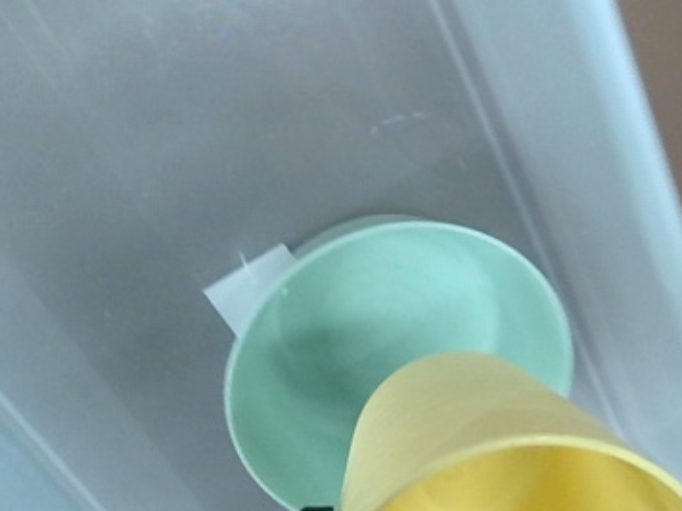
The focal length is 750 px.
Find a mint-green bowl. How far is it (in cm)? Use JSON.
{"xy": [393, 291], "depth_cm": 29.0}
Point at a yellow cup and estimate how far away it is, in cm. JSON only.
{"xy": [514, 502], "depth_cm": 21.3}
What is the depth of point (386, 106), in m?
0.263
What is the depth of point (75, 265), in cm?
26.5
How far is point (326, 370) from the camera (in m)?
0.298
